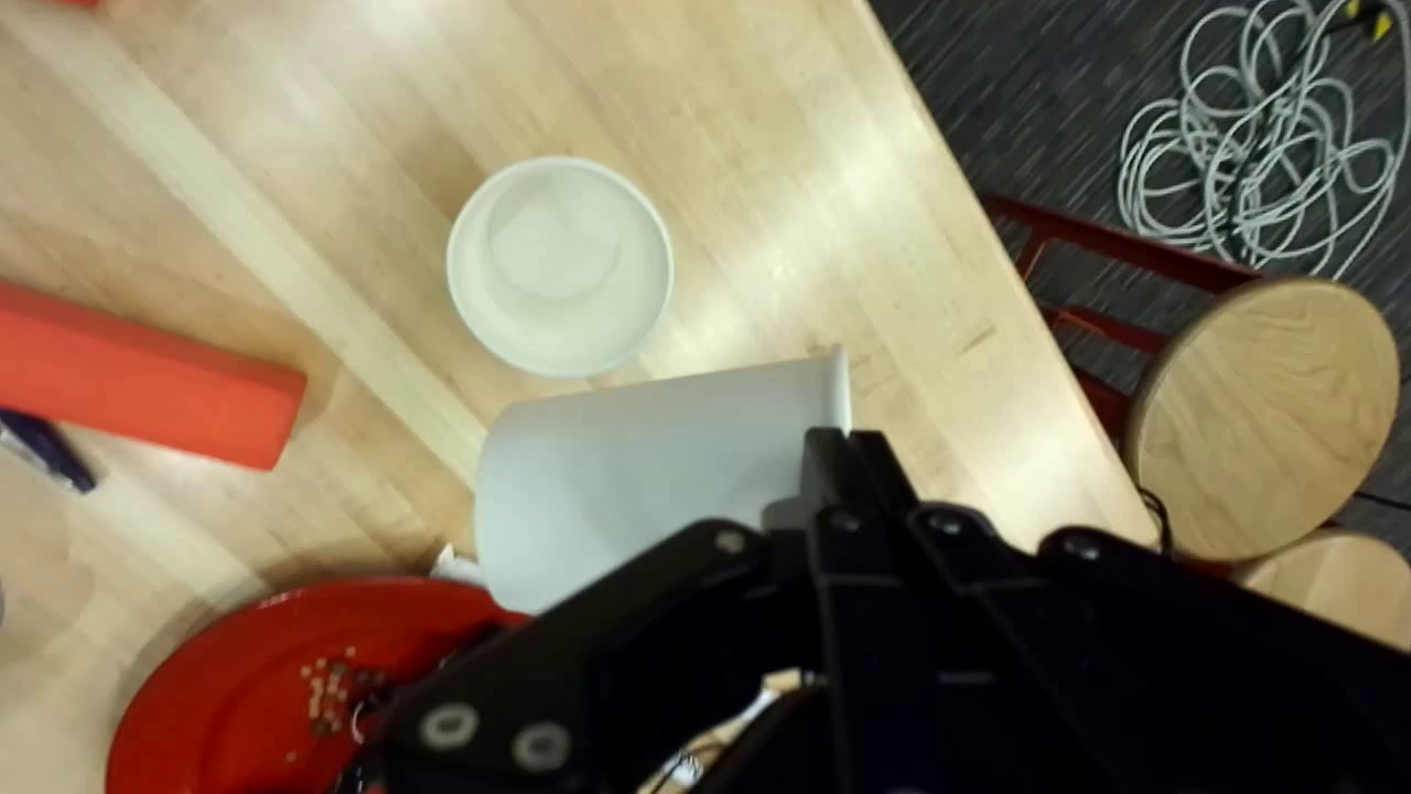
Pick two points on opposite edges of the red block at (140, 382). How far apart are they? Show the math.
Real size ≈ 4.5 cm
Opposite edges: (126, 438), (155, 328)
Size in the image = √((155 − 126)² + (438 − 328)²) = 114 px
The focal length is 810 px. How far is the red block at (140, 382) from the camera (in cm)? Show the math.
Distance = focal length × real size ÷ size in the image = 810 × 4.5 ÷ 114 = 32.0 cm
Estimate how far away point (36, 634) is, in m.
0.379
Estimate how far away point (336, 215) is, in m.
0.344
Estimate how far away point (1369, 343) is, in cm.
89.5
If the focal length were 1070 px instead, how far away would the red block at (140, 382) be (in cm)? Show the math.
Distance = focal length × real size ÷ size in the image = 1070 × 4.5 ÷ 114 = 42.2 cm
